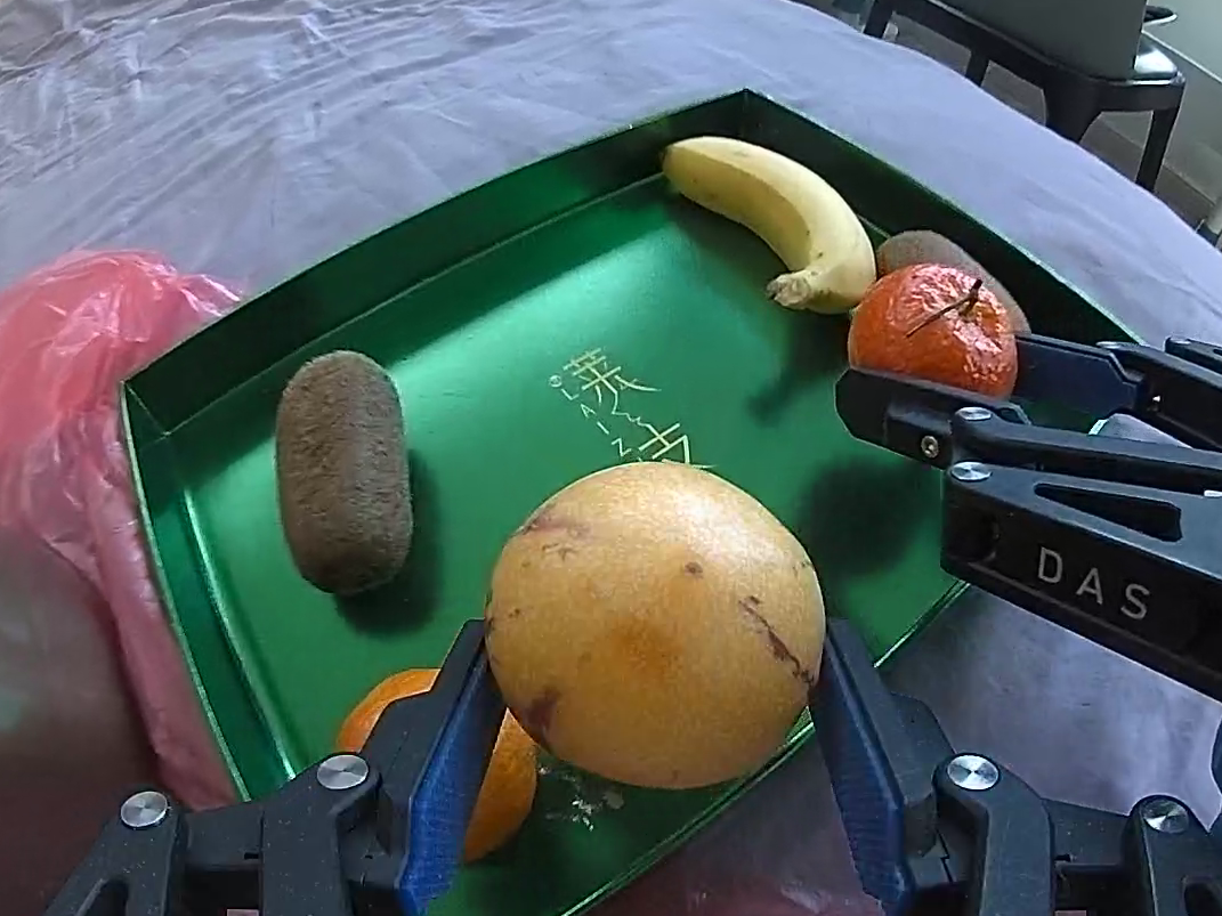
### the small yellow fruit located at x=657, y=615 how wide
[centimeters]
Around 4.9 cm across.

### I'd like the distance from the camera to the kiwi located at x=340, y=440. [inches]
About 7.0 in from the camera.

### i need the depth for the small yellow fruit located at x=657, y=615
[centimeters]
Roughly 8.7 cm from the viewpoint.

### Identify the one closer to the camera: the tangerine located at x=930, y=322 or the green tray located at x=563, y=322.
The tangerine is nearer.

